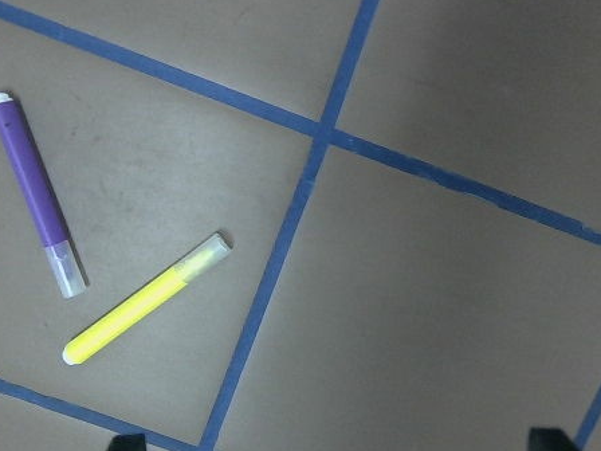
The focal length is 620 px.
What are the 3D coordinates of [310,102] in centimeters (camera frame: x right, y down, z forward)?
(0.6, -7.6, 38.7)

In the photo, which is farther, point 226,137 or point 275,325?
point 275,325

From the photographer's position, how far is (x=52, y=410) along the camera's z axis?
0.429 meters

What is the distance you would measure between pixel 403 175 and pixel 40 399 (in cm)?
29.0

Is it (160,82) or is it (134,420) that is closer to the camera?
(160,82)

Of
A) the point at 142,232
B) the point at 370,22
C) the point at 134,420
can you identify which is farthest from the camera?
the point at 134,420

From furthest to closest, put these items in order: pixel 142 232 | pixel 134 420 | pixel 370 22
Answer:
pixel 134 420, pixel 142 232, pixel 370 22

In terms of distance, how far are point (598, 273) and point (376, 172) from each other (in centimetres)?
16.2

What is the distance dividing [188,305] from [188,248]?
1.53 inches

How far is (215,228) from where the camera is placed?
402 mm

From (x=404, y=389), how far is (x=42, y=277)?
255 mm

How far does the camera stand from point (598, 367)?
1.400 feet

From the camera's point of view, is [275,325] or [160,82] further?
[275,325]

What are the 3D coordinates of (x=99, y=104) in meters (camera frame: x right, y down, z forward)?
(-0.125, -0.076, 0.385)

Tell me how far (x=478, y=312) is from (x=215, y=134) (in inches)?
8.20

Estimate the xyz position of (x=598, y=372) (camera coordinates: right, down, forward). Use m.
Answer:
(0.202, 0.100, 0.428)

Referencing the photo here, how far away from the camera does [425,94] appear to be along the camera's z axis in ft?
1.269

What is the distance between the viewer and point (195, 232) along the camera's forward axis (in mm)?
403

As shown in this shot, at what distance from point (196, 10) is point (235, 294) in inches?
7.14

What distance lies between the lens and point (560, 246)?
40.8 cm

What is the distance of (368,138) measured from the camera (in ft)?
1.287

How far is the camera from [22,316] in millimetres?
413

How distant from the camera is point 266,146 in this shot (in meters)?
0.392
